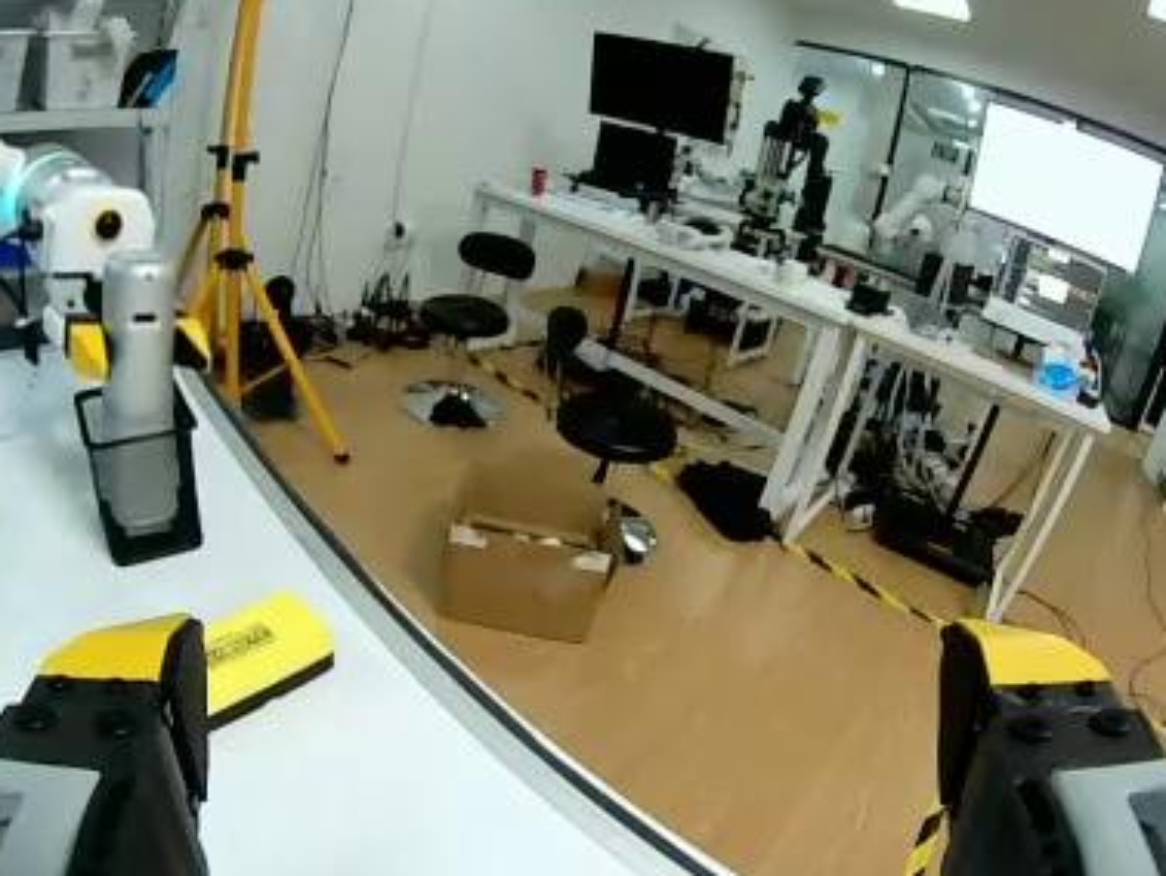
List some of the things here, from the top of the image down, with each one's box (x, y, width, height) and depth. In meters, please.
black monitor: [591, 31, 142, 111]; 2.293 m
white storage bin: [40, 31, 87, 80]; 1.314 m
white projection screen: [968, 102, 195, 167]; 1.424 m
white desk: [473, 183, 378, 334]; 1.713 m
black stool: [402, 232, 133, 195]; 2.143 m
cardboard box: [436, 461, 183, 180]; 1.286 m

